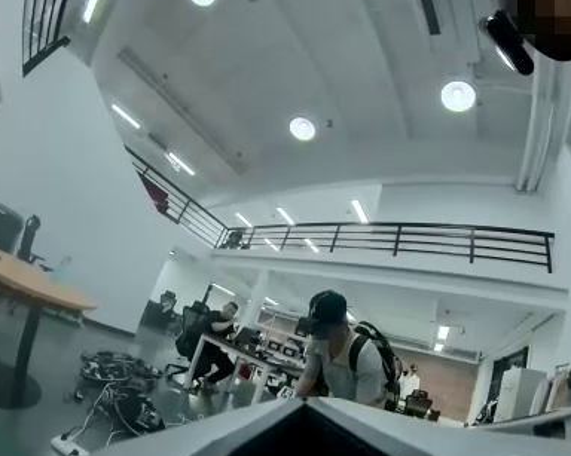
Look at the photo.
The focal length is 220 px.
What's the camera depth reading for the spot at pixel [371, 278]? Approximately 3.28 m.
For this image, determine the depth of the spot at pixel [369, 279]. Approximately 3.28 m.
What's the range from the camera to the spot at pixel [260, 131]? Approximately 5.67 m.
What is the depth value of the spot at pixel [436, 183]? Approximately 3.81 m.
